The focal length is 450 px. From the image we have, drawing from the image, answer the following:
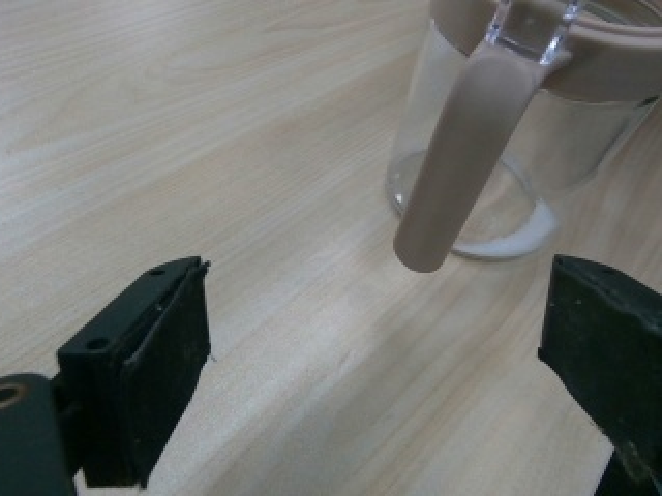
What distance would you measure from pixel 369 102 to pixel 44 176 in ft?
0.518

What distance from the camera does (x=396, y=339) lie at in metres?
0.155

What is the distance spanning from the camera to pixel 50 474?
48 millimetres

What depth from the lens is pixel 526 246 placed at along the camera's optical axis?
0.180m

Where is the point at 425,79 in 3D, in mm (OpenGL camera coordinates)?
(32, 58, -153)

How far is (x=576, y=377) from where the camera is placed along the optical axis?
0.276 feet

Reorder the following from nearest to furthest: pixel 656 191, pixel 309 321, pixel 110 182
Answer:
pixel 309 321, pixel 110 182, pixel 656 191

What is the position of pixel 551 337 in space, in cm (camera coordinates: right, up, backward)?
(4.6, -1.9, -9.1)

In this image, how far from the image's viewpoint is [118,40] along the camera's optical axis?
0.251 metres

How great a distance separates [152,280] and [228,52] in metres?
0.212

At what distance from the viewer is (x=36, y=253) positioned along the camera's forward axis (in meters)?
0.160

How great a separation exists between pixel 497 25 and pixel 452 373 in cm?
10.5

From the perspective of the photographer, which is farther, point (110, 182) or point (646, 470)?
point (110, 182)

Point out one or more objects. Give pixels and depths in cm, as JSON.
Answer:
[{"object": "little white powder", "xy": [512, 236], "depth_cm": 17.3}]

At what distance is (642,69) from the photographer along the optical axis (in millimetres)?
114

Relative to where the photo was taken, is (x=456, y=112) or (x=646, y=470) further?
(x=456, y=112)

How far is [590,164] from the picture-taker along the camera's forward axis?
0.149 m

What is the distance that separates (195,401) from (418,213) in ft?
0.284
